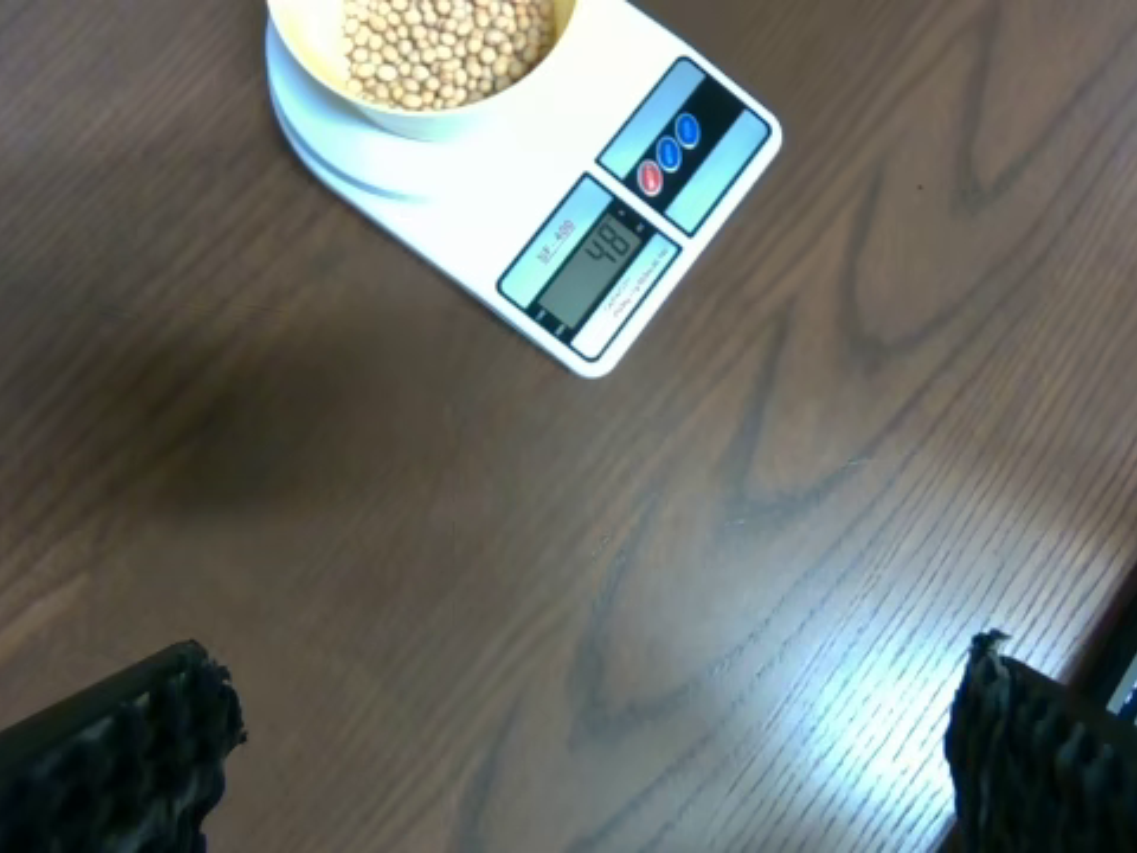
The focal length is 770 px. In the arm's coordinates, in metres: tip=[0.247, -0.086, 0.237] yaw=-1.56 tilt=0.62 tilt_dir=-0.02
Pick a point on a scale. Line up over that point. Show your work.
Scale: at (562, 204)
Going straight down, the gripper lands at: (584, 598)
Gap right in the image ≈ -0.013 m
Gap up in the image ≈ 0.171 m
Image right, in the arm's axes = (cos(yaw), sin(yaw)) = (cos(-1.56), sin(-1.56)) = (0.011, -1.000)
Image up, in the arm's axes = (-sin(yaw), cos(yaw)) = (1.000, 0.011)
Move = gap right * image right + gap up * image up = -0.013 * (0.011, -1.000) + 0.171 * (1.000, 0.011) = (0.171, 0.015) m
Target = tip + move = (0.247, -0.086) + (0.171, 0.015) = (0.418, -0.071) m
Length of the move = sqrt(0.171^2 + 0.015^2) = 0.172 m
Already lined up (within 0.02 m)? 0.172 >= 0.02, so no
